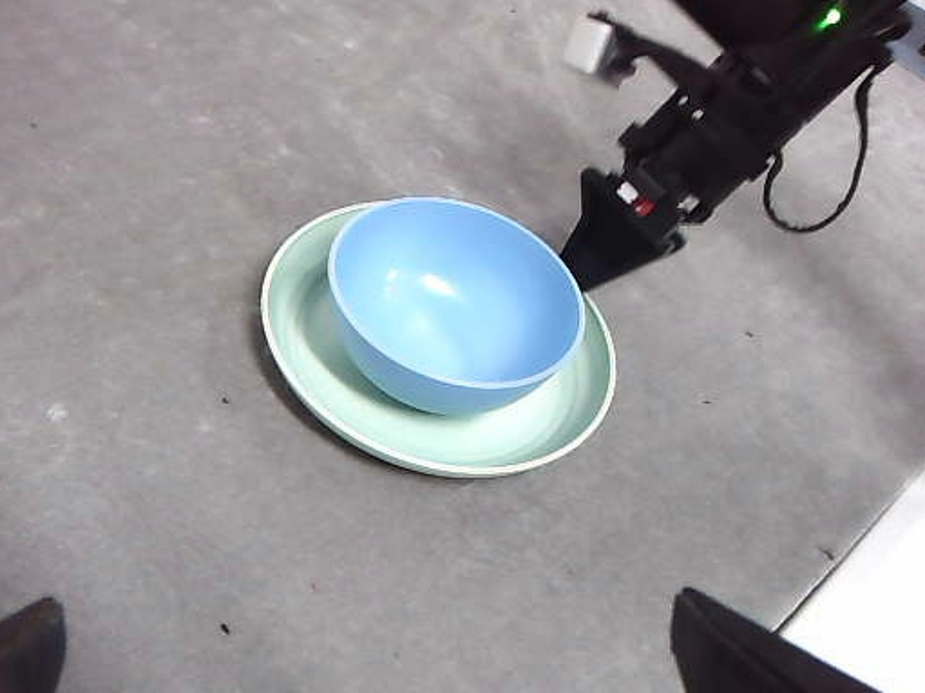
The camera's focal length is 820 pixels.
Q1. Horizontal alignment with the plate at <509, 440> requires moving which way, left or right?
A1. Right for the plate at <509, 440>.

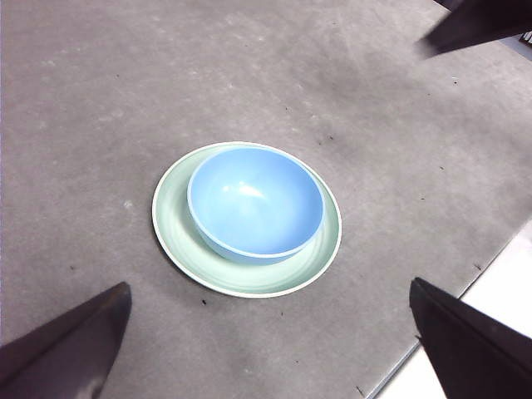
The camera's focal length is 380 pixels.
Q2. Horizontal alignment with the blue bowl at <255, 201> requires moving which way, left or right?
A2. Left for the blue bowl at <255, 201>.

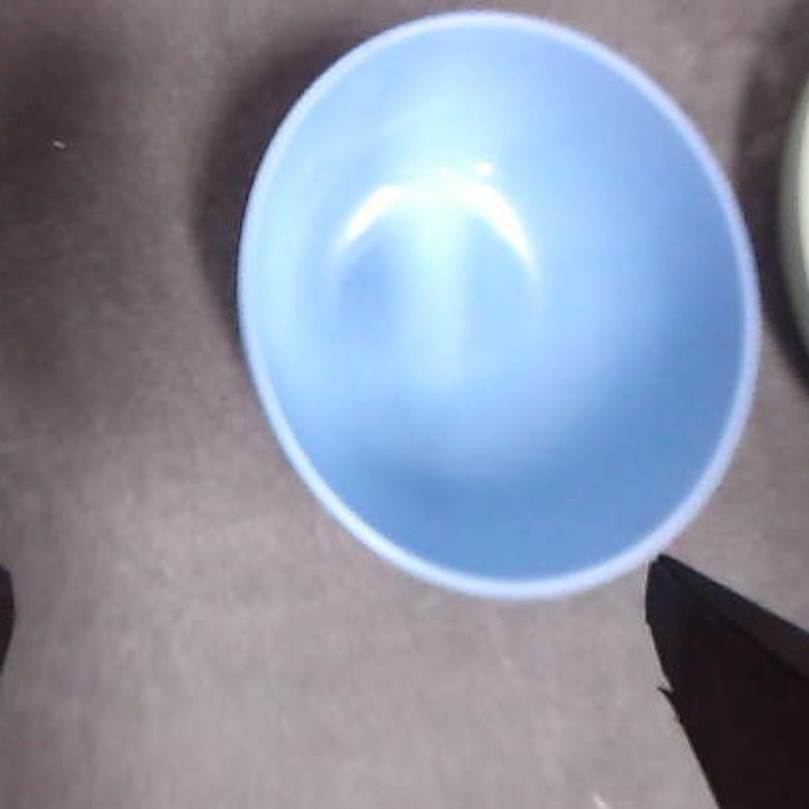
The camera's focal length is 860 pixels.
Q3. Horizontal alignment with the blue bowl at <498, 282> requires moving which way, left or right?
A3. Right for the blue bowl at <498, 282>.

